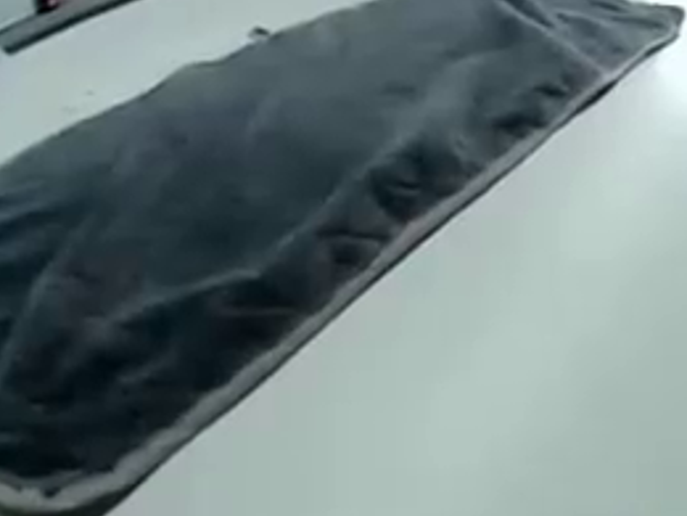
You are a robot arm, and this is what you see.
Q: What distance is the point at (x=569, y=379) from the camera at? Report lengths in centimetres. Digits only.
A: 16.7
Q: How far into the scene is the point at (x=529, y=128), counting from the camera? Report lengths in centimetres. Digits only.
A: 30.0
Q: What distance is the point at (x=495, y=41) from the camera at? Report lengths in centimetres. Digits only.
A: 41.2
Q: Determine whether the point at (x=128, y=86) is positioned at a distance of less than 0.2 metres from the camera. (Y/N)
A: N.
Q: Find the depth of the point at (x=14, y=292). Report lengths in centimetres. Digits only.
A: 22.3
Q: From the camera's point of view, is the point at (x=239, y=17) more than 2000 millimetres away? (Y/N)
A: N.
